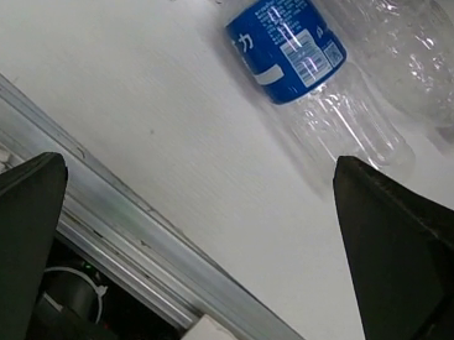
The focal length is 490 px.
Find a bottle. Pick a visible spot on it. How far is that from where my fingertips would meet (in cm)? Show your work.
Where the fingertips would meet: pixel (197, 165), depth ≈ 14.9 cm
Bottle: pixel (282, 38), depth ≈ 31.9 cm
Ahead = object depth - fingertip depth = 31.9 - 14.9 = 17.0 cm
Right of the fingertips ≈ 5.0 cm
Down from the fingertips ≈ -6.4 cm
Straight-line distance = sqrt(ahead^2 + right^2 + down^2) = sqrt(17.0^2 + 5.0^2 + (-6.4)^2) = 18.8 cm
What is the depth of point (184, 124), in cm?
38.7
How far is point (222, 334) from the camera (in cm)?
41.4
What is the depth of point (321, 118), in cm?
34.6
